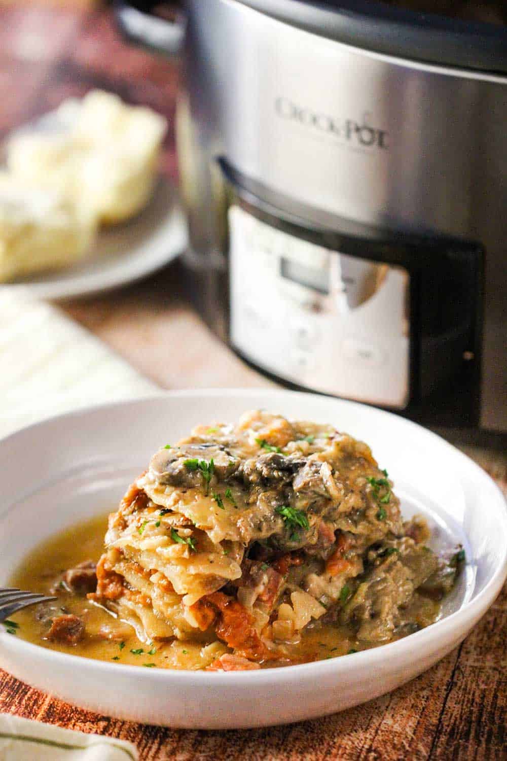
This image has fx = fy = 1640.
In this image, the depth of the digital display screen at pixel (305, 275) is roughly 881 mm.
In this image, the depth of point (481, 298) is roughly 839 mm.
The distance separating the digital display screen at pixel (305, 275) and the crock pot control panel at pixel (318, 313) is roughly 22 mm.
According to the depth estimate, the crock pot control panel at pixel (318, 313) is 884 mm from the camera.
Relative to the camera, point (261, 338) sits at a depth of 928 mm.
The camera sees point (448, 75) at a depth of 792 mm.
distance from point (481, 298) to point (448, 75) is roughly 117 mm
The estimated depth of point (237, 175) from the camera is 909 mm.
